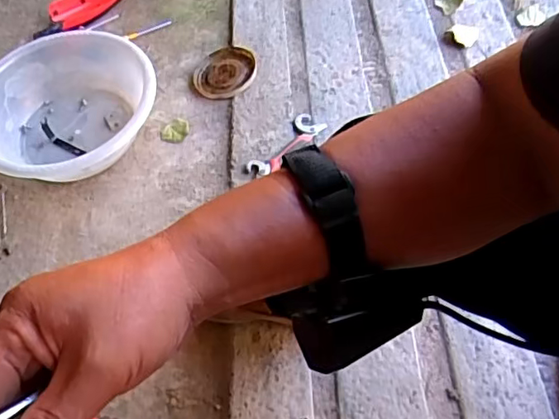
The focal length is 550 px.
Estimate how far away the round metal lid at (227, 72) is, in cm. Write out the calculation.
Endpoints: (193, 72), (256, 72)
Actual span ≈ 12.6 cm
Apparent span = 256 − 193 = 63 px
Distance = focal length × actual span ÷ apparent span = 550 × 12.6 ÷ 63 = 110.0 cm
